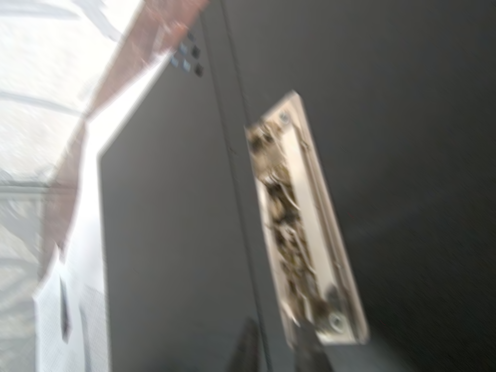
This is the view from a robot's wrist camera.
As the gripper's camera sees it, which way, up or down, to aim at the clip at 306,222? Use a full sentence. Judging by the wrist camera, the tool tip reaches alignment with the clip at 306,222 by moving up.
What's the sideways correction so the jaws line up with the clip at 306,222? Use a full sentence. The lateral shift required before the jaws line up with the clip at 306,222 is 1.5 cm to the right.
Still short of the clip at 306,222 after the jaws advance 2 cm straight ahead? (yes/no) Yes.
